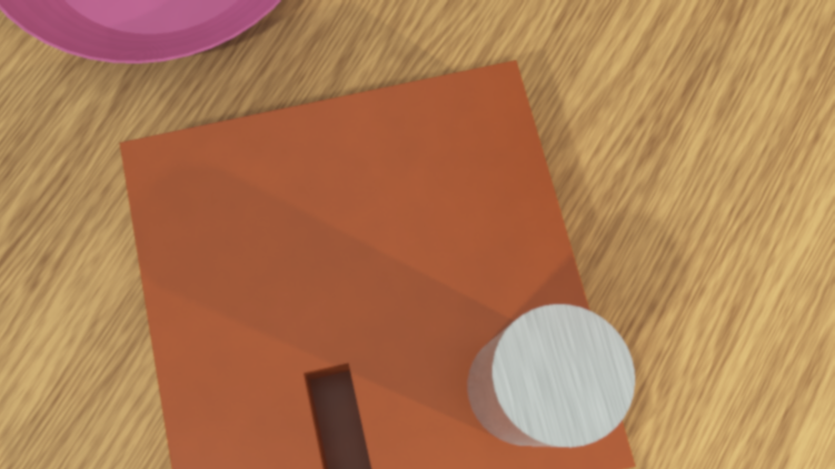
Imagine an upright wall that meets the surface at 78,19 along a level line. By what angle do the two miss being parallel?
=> 54°
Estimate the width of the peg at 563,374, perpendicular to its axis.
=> 4.5 centimetres
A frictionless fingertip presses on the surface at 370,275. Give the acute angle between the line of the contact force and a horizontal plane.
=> 90°
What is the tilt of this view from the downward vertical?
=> 16°
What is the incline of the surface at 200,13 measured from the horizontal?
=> 0°
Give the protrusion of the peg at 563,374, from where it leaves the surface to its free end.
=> 6.3 centimetres
